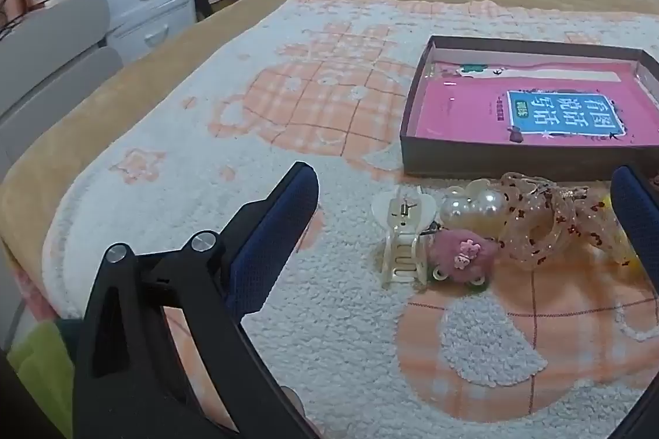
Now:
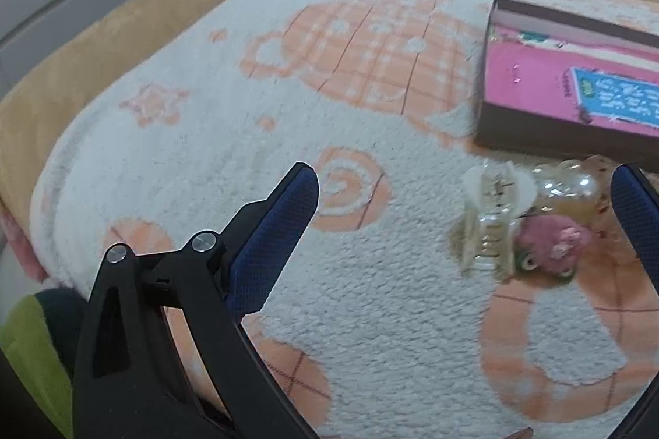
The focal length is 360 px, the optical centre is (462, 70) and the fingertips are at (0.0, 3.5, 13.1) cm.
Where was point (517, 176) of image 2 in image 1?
[421, 197]
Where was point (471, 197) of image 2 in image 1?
[378, 219]
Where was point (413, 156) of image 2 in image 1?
[347, 189]
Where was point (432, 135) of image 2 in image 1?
[366, 171]
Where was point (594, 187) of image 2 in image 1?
[500, 202]
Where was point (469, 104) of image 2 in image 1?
[400, 140]
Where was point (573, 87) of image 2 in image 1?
[506, 110]
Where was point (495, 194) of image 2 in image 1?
[400, 214]
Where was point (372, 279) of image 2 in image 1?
[306, 292]
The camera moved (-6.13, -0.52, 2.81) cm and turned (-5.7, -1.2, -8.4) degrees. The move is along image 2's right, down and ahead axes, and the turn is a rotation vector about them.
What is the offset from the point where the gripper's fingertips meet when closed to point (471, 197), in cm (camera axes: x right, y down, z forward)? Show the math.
Same point in image 1: (378, 219)
Lens distortion: too large to triangulate
Depth ≈ 18.0 cm
Right of the camera ≈ 0.5 cm
Down from the camera ≈ 6.7 cm
From the fingertips = (right, down, depth) - fingertips = (0.5, 6.7, 18.0) - (0.0, 3.5, 13.1) = (0.5, 3.2, 4.9) cm
Between the fingers? no
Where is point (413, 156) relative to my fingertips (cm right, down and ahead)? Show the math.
Same point in image 1: (347, 189)
Lens distortion: too large to triangulate
Depth ≈ 24.1 cm
Right of the camera = (x - centre x) × depth / focal length = (413 - 462) × 24.1 / 360 = -3.3 cm
Down from the camera = (y - centre y) × depth / focal length = (156 - 70) × 24.1 / 360 = 5.8 cm
From the fingertips = (right, down, depth) - fingertips = (-3.3, 5.8, 24.1) - (0.0, 3.5, 13.1) = (-3.3, 2.3, 11.0) cm
Between the fingers? no
